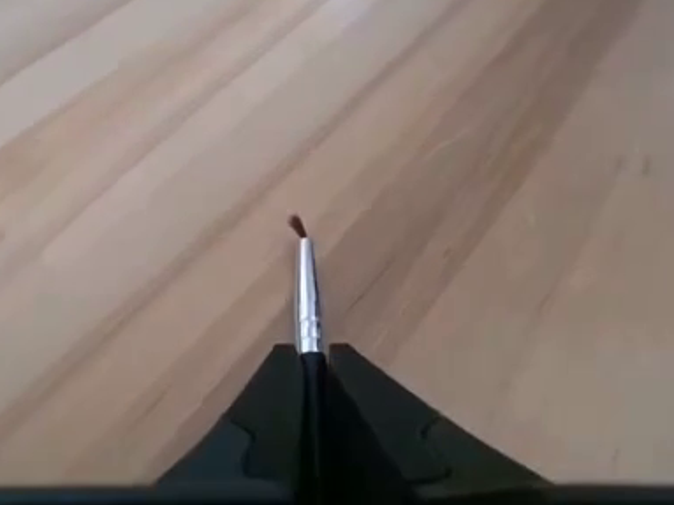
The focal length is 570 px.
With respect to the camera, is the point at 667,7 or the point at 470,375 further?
the point at 667,7

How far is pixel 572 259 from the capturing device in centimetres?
9.8

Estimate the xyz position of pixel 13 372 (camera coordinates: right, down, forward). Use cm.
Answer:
(-4.9, 1.8, 8.0)

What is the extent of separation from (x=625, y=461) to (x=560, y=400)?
0.011m

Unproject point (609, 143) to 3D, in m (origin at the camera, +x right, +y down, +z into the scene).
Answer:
(0.050, -0.020, 0.113)

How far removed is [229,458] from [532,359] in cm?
4.8

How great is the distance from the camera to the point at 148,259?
92mm

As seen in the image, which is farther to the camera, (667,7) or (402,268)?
(667,7)

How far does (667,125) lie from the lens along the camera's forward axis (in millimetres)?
116

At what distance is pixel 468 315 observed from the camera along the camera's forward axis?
0.297 ft

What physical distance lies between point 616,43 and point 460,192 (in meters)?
0.055

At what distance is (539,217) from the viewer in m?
0.102

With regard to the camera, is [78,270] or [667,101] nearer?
[78,270]

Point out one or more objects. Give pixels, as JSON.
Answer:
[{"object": "thin brush", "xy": [307, 291]}]

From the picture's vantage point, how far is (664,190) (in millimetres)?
107

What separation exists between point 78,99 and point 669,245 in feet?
0.365

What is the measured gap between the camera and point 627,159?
111 millimetres

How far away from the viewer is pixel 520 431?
0.082m
